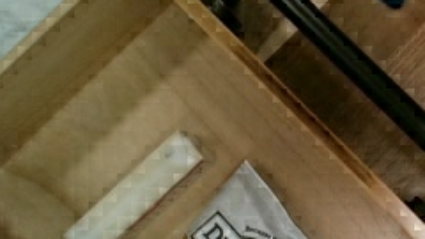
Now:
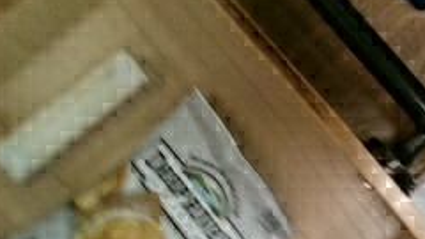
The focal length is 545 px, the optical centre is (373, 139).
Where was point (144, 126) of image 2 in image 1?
[200, 201]
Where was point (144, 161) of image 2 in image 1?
[202, 235]
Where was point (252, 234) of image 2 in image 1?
out of view
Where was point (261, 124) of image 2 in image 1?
[308, 191]
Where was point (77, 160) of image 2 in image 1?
[140, 238]
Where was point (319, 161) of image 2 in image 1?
[366, 223]
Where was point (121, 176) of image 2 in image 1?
out of view
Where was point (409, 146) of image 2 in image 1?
out of view
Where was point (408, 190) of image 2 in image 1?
out of view
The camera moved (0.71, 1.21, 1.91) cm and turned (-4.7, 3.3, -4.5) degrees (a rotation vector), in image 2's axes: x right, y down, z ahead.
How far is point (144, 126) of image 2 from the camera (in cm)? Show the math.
Same point in image 1: (200, 201)
Lens distortion: small
With the camera's turn undone = (200, 201) rotated by (4.7, -3.3, 4.5) degrees = (163, 142)
Shift in x = 163 - 144 = 19 px
Pixels from centre = 163 - 373 = -210 px
Depth = (focal length * move right - pixels from centre * move ahead) / shift = (545 * 0.71 - (-210) * 1.91) / 19 = (386.95 - (-401.1)) / 19 = 788.05 / 19 = 41.5 cm
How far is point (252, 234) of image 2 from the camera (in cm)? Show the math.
Same point in image 1: out of view, so can't triangulate
Depth: about 38.3 cm
